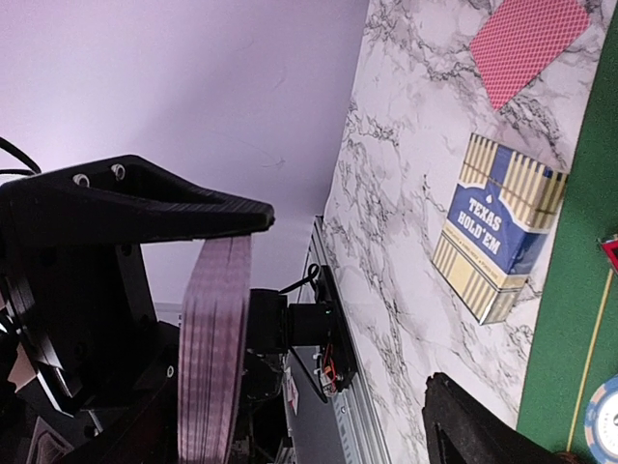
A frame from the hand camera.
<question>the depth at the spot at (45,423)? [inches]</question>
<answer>approximately 84 inches</answer>
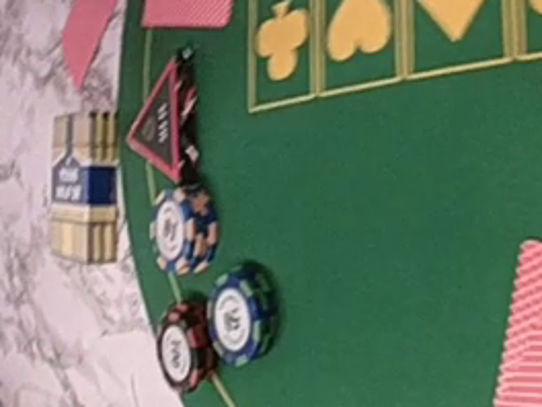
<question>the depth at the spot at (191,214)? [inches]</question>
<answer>approximately 13 inches</answer>
